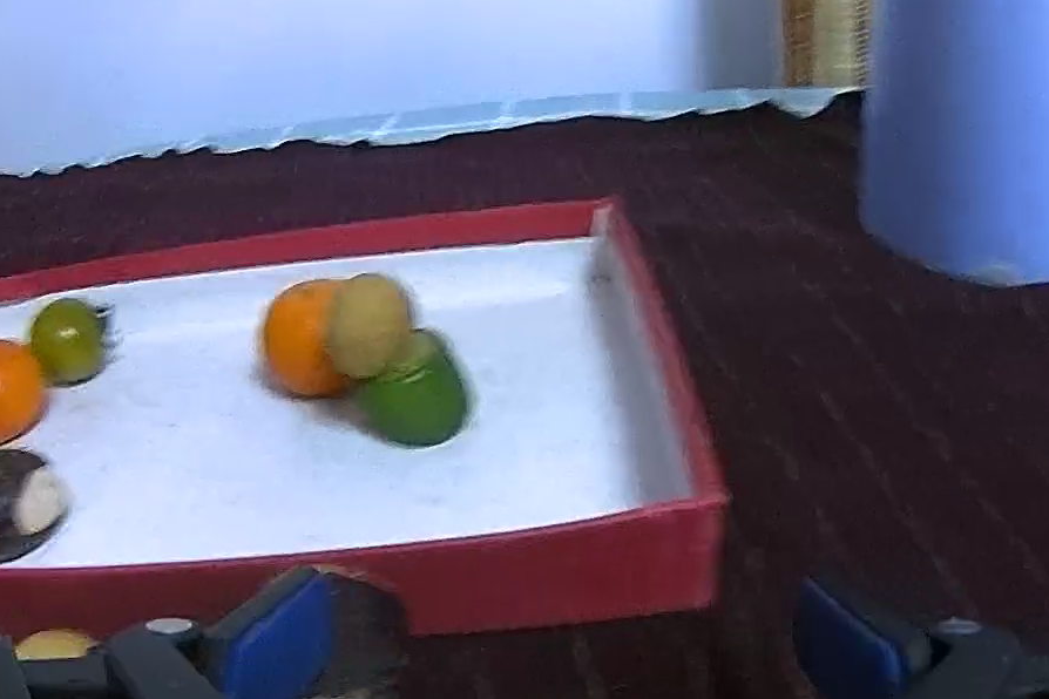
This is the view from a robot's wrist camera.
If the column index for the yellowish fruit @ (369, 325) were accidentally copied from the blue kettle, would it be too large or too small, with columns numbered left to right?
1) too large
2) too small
1) too large
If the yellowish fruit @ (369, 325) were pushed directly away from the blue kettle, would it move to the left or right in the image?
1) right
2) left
2) left
